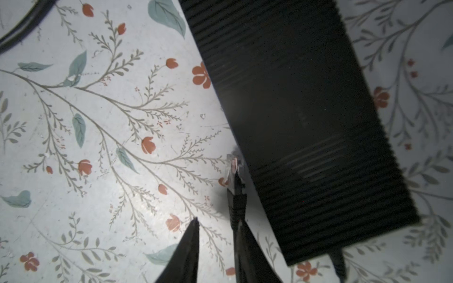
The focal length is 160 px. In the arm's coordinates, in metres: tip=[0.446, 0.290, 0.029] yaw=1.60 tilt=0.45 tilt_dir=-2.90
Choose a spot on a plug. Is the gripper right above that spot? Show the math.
Plug: pixel (234, 172)
Where the gripper would land: (219, 213)
Offset right in the image ≈ 0.011 m
Offset up in the image ≈ 0.031 m
Image right, in the arm's axes = (cos(yaw), sin(yaw)) = (cos(1.60), sin(1.60)) = (-0.029, 1.000)
Image up, in the arm's axes = (-sin(yaw), cos(yaw)) = (-1.000, -0.029)
Move = offset right × image right + offset up × image up = 0.011 × (-0.029, 1.000) + 0.031 × (-1.000, -0.029) = (-0.031, 0.010) m
Goal = tip + move = (0.446, 0.290) + (-0.031, 0.010) = (0.415, 0.300) m
Length of the move = √((-0.031)² + 0.010²) = 0.033 m
Lined up (within 0.02 m)? 0.033 ≥ 0.02, so no
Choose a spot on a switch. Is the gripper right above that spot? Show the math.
Switch: pixel (306, 123)
Where the gripper would land: (219, 213)
Offset right in the image ≈ 0.046 m
Offset up in the image ≈ 0.058 m
Image right, in the arm's axes = (cos(yaw), sin(yaw)) = (cos(1.60), sin(1.60)) = (-0.029, 1.000)
Image up, in the arm's axes = (-sin(yaw), cos(yaw)) = (-1.000, -0.029)
Move = offset right × image right + offset up × image up = 0.046 × (-0.029, 1.000) + 0.058 × (-1.000, -0.029) = (-0.059, 0.044) m
Goal = tip + move = (0.446, 0.290) + (-0.059, 0.044) = (0.387, 0.334) m
Length of the move = √((-0.059)² + 0.044²) = 0.074 m
Lined up (within 0.02 m)? 0.074 ≥ 0.02, so no
